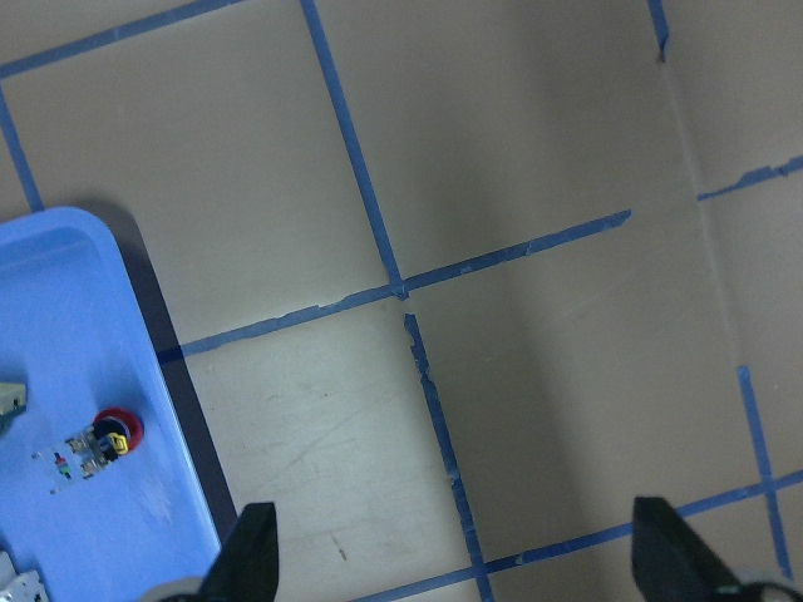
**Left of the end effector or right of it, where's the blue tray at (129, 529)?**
Left.

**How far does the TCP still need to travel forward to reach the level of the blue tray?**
29.4 cm.

